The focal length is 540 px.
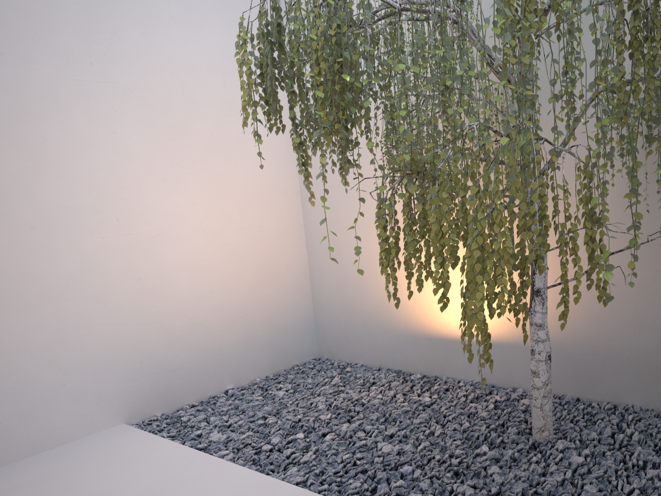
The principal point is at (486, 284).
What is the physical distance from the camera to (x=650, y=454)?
2491mm

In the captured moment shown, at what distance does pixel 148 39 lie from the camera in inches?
130

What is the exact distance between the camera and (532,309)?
264cm

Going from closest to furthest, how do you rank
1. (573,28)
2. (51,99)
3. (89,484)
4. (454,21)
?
(573,28), (454,21), (89,484), (51,99)

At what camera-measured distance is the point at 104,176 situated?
3.15m

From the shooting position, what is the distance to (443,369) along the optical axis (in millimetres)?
3779

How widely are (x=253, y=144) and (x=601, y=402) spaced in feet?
9.93

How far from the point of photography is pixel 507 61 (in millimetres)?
1780

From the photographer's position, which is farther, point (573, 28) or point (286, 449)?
point (286, 449)

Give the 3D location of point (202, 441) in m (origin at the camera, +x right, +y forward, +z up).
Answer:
(-1.54, 3.01, -0.87)

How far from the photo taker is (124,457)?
9.25ft

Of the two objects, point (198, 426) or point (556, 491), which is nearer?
point (556, 491)

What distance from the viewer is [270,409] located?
11.2ft

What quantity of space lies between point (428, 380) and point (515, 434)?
3.56 ft

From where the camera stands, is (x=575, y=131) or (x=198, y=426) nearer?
(x=575, y=131)

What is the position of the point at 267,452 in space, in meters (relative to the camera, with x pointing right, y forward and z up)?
(-1.11, 2.84, -0.88)

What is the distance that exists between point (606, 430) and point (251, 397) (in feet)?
7.70

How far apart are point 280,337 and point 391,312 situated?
94 centimetres

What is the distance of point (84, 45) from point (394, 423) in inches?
109

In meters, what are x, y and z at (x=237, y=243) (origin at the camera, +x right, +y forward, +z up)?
(-1.75, 3.86, 0.30)

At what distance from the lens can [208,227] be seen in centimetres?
368

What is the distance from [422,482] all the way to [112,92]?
2875 millimetres

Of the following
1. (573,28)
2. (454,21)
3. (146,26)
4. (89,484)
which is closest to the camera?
(573,28)
